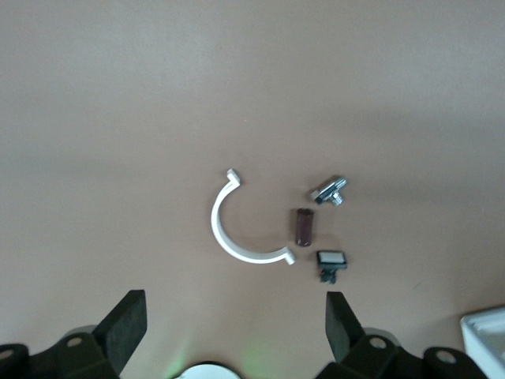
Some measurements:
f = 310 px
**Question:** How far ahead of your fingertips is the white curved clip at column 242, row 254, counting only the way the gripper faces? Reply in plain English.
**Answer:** To be level with the white curved clip at column 242, row 254, the gripper must still advance 15.1 inches.

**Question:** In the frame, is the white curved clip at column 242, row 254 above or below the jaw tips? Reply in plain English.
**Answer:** In the frame, the white curved clip at column 242, row 254 is above the jaw tips.

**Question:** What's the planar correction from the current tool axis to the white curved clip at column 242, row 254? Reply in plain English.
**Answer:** The in-plane displacement from the gripper axis to the white curved clip at column 242, row 254 amounts to 0.5 inches to the left and 3.3 inches down.

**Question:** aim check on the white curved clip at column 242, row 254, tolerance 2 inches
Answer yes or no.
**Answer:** No

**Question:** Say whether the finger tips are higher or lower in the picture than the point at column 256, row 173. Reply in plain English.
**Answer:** The finger tips are lower in the picture.

